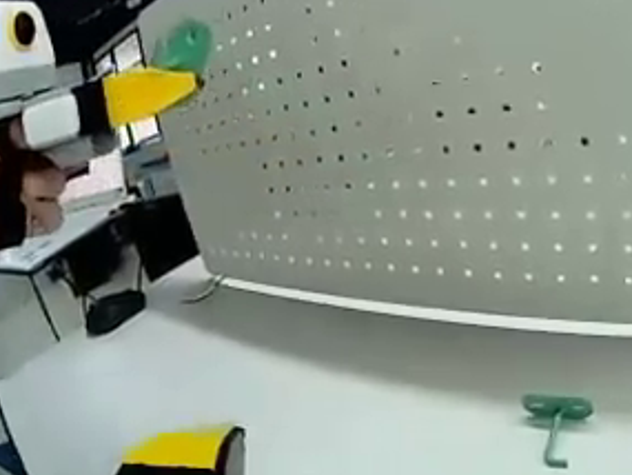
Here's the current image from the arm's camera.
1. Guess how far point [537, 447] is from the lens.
0.239 m
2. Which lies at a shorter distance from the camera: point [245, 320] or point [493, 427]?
point [493, 427]
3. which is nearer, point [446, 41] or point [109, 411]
point [446, 41]
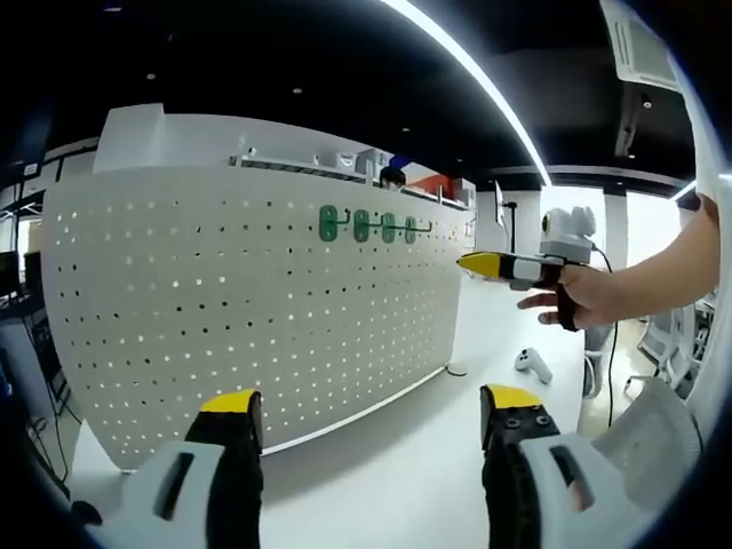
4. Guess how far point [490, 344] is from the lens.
0.669 m
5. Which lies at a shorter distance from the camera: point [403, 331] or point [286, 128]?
point [403, 331]
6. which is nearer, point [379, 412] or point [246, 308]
point [246, 308]
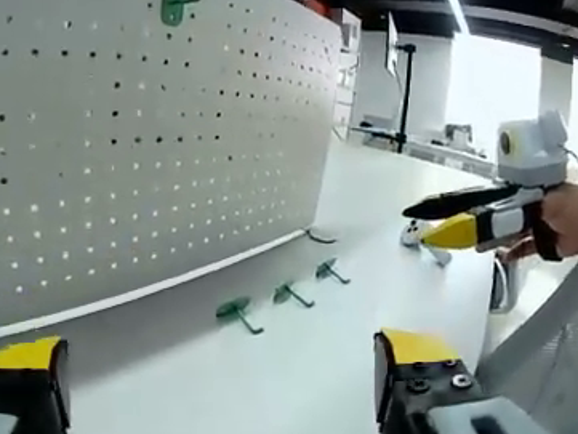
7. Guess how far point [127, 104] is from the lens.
0.266 m
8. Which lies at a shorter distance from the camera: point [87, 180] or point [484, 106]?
point [87, 180]
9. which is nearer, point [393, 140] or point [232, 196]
point [232, 196]
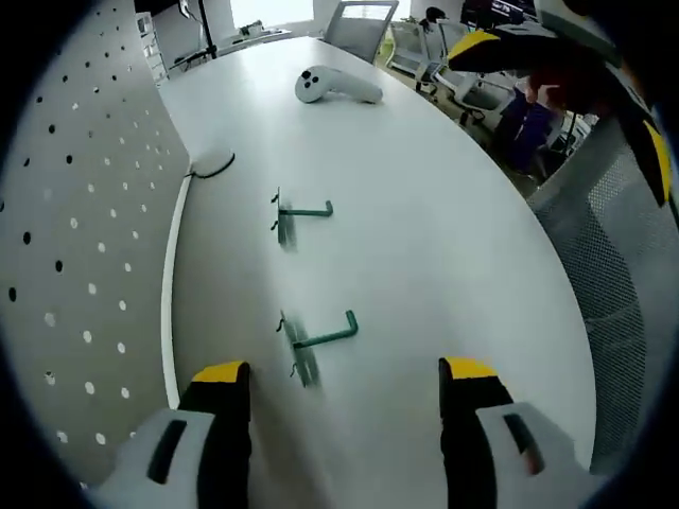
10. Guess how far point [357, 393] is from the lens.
0.112 m
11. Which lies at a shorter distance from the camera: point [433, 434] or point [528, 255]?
point [433, 434]
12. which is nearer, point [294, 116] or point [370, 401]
point [370, 401]
